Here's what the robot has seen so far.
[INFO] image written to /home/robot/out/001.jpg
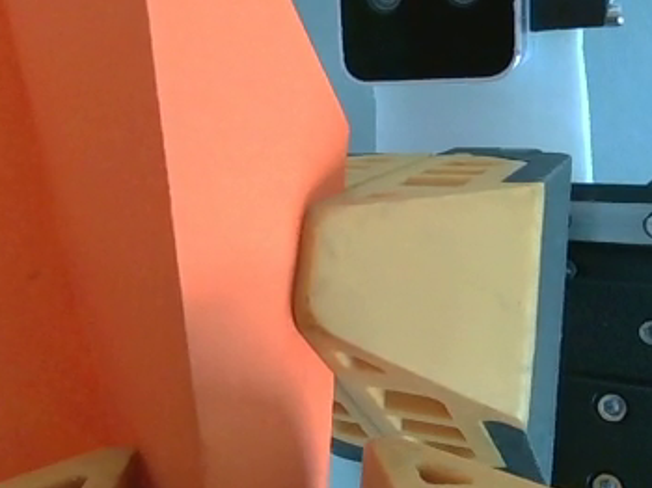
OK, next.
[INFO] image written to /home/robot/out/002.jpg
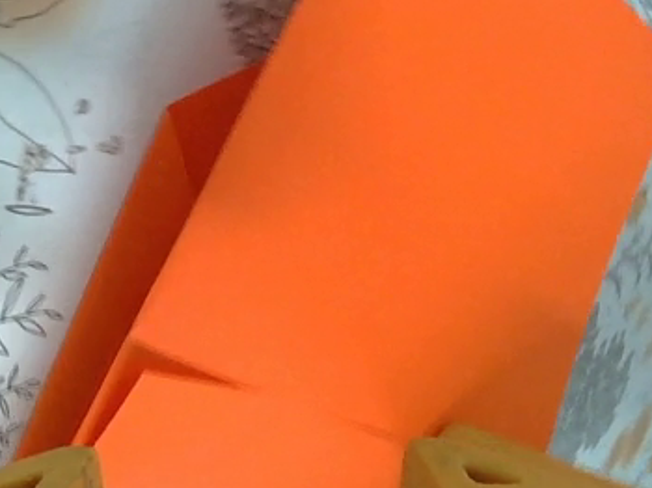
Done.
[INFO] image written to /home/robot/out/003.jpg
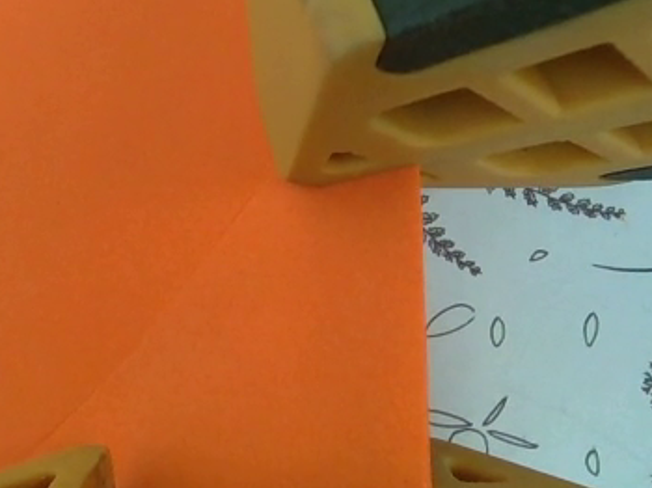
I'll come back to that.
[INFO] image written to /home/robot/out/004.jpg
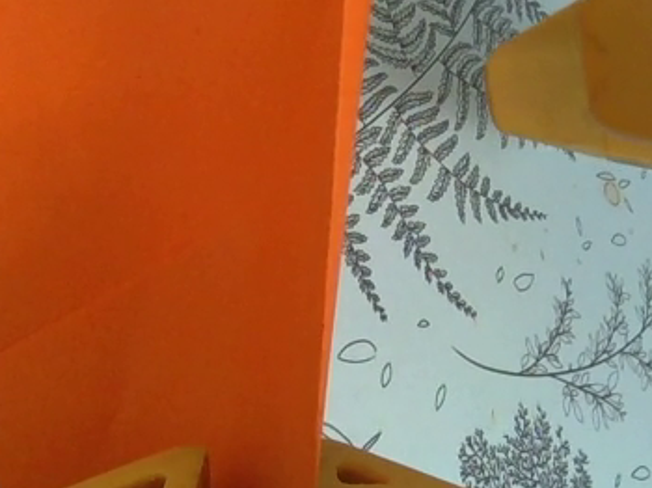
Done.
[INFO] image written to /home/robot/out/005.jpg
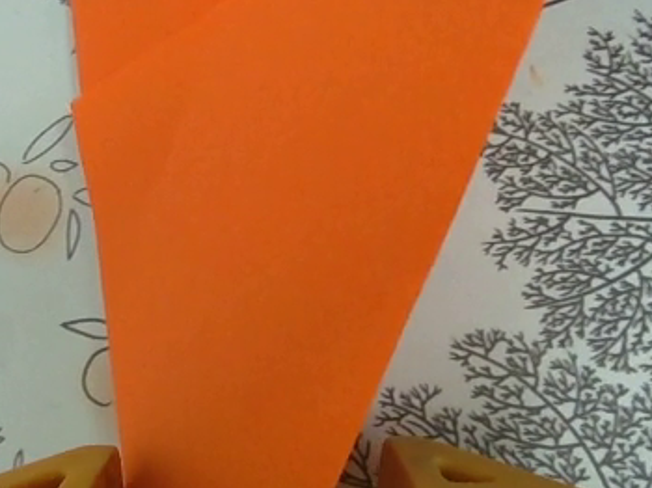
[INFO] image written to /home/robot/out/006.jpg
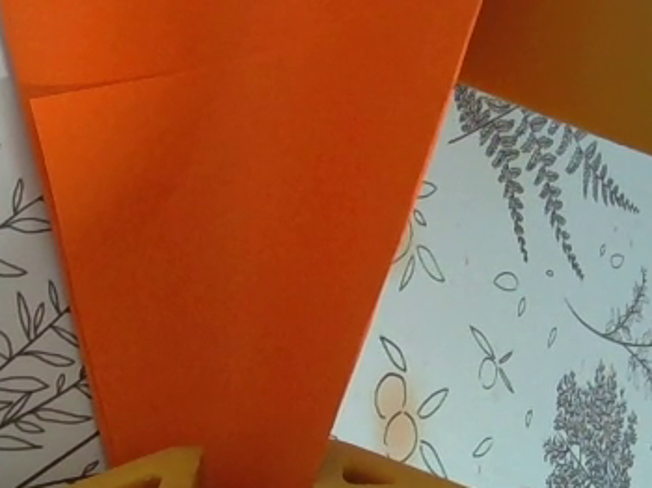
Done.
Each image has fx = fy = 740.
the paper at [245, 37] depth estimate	9 cm.
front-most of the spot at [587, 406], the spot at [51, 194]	The spot at [51, 194].
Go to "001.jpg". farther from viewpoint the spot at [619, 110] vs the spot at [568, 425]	The spot at [619, 110].
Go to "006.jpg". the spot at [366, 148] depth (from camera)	8 cm.
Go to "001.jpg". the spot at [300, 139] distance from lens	9 cm.
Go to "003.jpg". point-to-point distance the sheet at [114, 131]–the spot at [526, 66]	7 cm.
